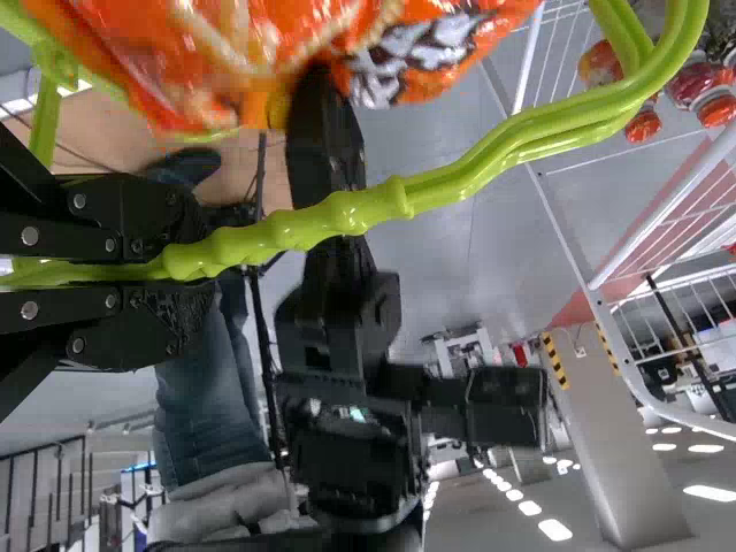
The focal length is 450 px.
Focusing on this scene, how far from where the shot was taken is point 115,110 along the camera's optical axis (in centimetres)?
112.3

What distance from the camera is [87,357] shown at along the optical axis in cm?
13.4

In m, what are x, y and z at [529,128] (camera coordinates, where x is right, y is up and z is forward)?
(0.051, 0.045, 0.141)

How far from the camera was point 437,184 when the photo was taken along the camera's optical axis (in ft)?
0.468

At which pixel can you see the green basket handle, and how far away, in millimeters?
[380,206], 142 millimeters

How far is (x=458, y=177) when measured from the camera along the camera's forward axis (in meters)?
0.142

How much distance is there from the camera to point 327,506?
0.908 feet

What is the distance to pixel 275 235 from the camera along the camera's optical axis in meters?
0.146

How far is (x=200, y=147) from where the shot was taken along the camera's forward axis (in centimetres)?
130.0

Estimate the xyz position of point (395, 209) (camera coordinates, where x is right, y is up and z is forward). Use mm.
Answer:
(9, 19, 142)

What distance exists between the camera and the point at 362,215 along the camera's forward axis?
142 mm
